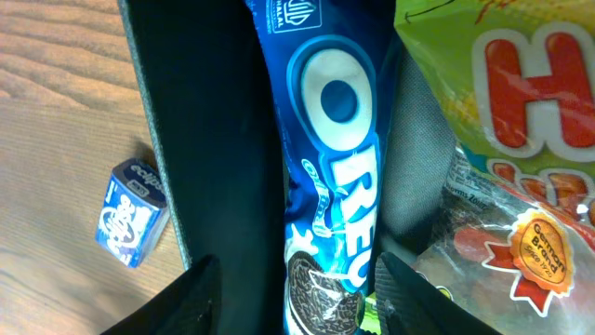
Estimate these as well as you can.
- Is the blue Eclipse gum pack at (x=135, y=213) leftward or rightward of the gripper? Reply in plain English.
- Relative to the gripper, the blue Eclipse gum pack at (x=135, y=213) is on the left.
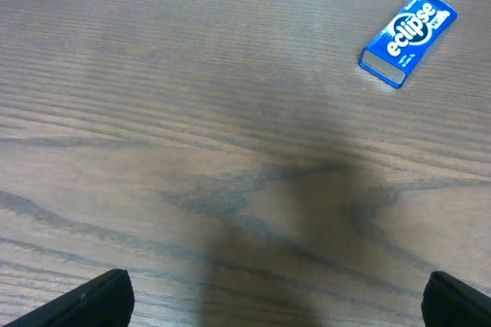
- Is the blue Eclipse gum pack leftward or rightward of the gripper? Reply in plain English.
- Relative to the gripper, the blue Eclipse gum pack is on the right.
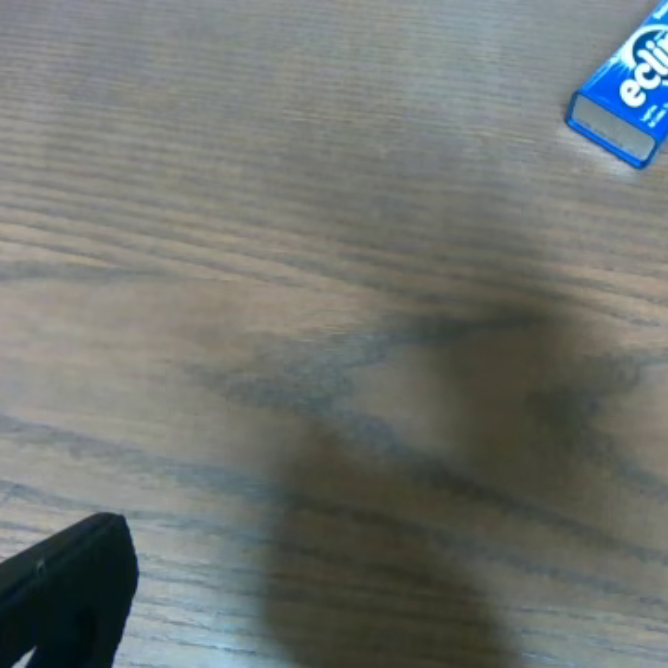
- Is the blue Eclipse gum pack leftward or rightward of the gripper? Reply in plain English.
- Relative to the gripper, the blue Eclipse gum pack is on the right.
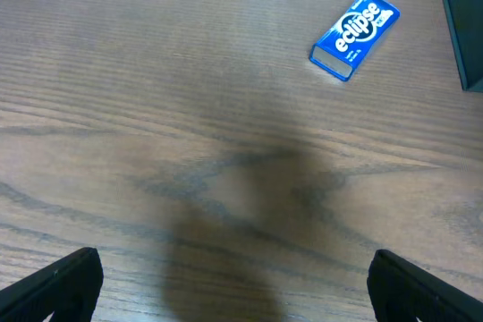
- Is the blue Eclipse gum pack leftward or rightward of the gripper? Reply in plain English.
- Relative to the gripper, the blue Eclipse gum pack is on the right.
